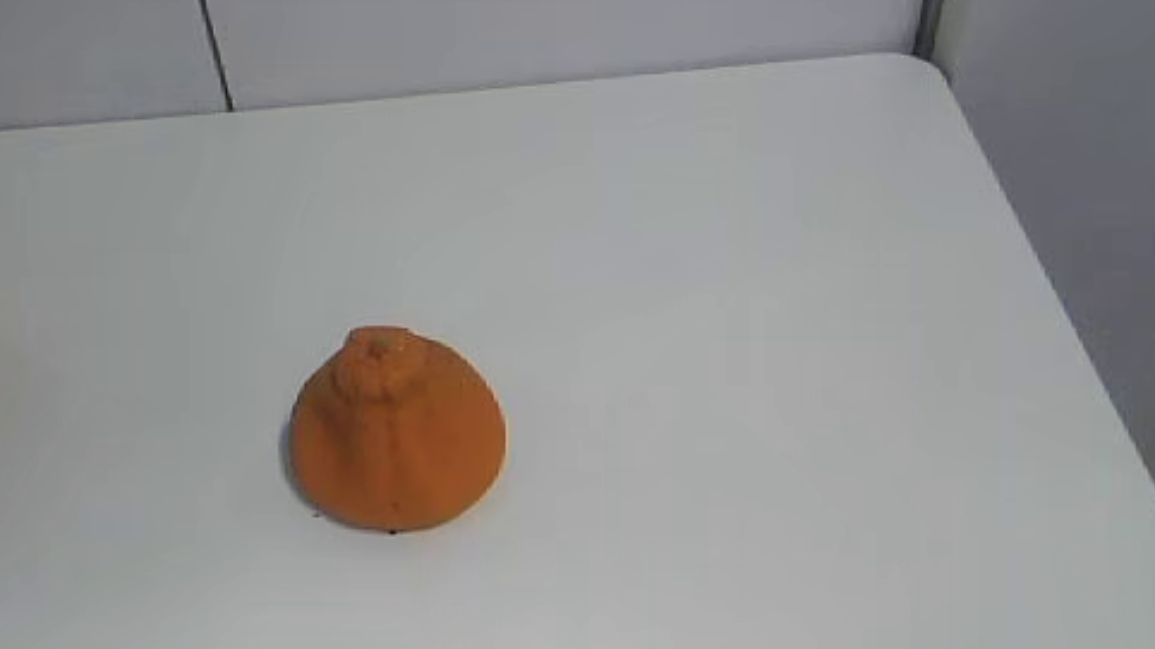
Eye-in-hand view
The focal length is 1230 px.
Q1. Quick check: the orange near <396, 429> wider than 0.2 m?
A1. no

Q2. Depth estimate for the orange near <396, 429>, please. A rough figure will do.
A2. 50 cm

